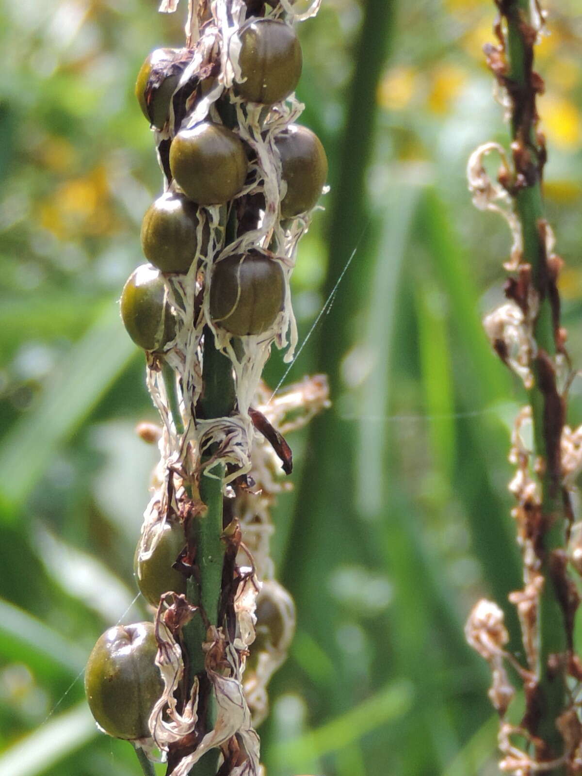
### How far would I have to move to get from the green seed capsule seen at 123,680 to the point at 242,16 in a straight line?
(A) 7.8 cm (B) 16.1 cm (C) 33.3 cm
A

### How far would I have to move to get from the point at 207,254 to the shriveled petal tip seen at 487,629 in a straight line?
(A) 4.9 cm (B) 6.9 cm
B

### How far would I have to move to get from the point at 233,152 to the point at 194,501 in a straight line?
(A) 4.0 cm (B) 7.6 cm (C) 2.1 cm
A

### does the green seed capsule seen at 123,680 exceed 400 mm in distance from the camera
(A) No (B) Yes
A

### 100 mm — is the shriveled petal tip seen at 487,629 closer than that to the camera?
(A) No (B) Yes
A

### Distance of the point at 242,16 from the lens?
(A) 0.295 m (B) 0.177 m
B

